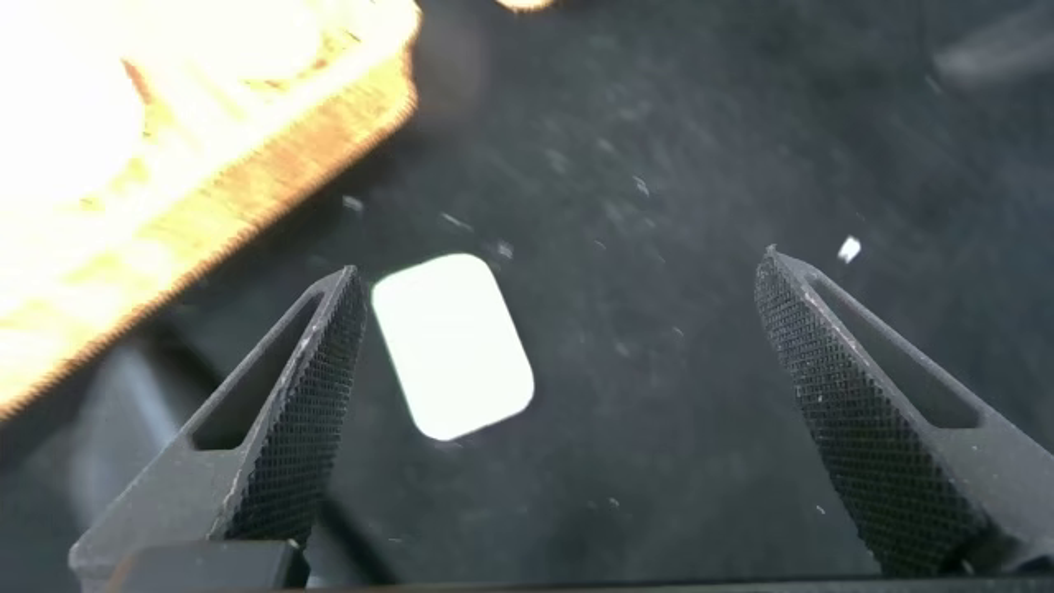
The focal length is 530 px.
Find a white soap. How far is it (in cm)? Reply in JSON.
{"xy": [455, 348], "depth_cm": 27.5}
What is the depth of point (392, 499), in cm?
25.8
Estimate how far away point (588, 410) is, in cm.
28.8
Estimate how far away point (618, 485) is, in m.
0.278
